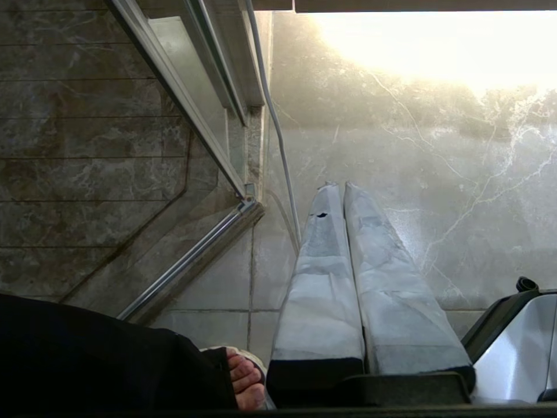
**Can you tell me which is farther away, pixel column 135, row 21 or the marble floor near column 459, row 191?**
The marble floor near column 459, row 191.

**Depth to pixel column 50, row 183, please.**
60.9 centimeters.

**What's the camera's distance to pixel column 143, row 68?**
65.8 centimeters.

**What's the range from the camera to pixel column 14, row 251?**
58.3 centimeters.

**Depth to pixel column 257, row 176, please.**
57.5 centimeters.

